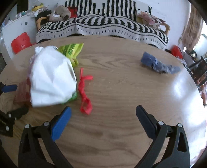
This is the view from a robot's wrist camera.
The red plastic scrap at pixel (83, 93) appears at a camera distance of 13.0 centimeters.
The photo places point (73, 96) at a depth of 11.3 centimeters.
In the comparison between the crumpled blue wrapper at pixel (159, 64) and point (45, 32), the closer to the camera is the crumpled blue wrapper at pixel (159, 64).
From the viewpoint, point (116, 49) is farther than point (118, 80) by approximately 8.2 centimeters.
